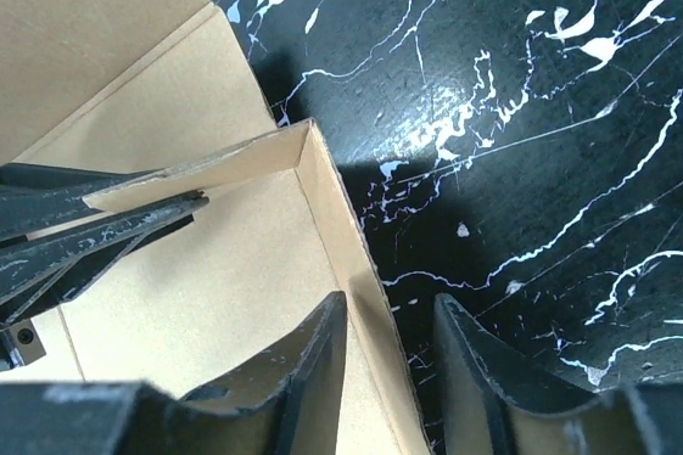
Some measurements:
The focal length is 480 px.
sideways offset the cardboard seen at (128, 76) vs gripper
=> left 4.6 in
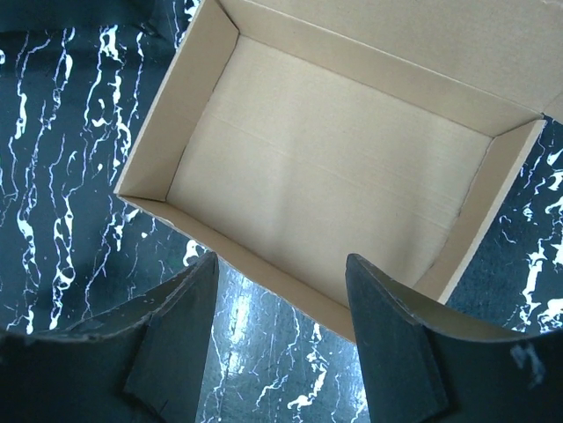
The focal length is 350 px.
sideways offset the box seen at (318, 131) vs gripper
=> right 1.2 in
